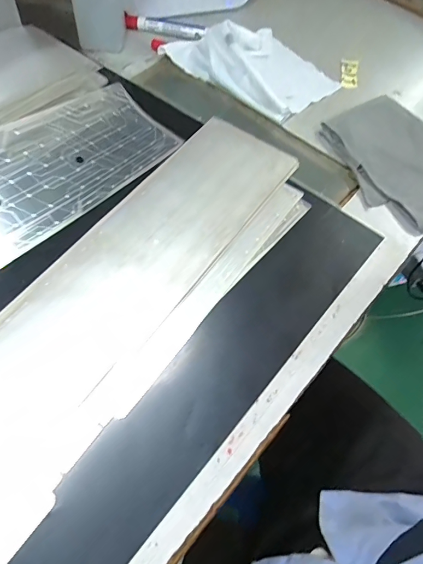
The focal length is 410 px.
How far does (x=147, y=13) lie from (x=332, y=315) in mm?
480

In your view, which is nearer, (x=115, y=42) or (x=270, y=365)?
(x=270, y=365)

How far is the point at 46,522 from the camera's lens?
0.268 meters

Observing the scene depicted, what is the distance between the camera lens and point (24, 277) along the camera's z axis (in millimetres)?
390

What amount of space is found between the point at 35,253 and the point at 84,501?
225mm

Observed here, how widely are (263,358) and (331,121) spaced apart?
29.2 cm

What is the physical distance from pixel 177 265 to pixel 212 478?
17.7 cm

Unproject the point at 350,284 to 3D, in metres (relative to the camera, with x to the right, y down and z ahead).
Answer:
(0.129, 0.002, 0.381)

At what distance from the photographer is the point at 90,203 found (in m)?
0.408

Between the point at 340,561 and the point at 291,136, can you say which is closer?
the point at 340,561

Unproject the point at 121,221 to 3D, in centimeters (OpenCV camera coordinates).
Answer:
(-8.7, -5.9, 39.7)

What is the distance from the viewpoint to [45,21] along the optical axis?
1.893 feet

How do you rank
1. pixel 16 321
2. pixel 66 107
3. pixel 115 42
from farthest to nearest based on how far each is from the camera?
pixel 115 42, pixel 66 107, pixel 16 321

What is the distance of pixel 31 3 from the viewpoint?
1.947ft

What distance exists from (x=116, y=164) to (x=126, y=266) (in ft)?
0.426

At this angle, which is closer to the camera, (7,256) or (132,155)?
(7,256)

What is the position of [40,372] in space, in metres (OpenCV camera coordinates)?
(-0.130, 0.070, 0.315)

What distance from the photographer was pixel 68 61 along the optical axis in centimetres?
46.9

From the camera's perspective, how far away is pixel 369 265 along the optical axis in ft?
1.292

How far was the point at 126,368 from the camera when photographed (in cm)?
32.5

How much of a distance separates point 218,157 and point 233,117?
9.3 centimetres

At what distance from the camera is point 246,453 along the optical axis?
11.78 inches

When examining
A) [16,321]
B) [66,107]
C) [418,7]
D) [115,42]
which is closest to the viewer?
[16,321]
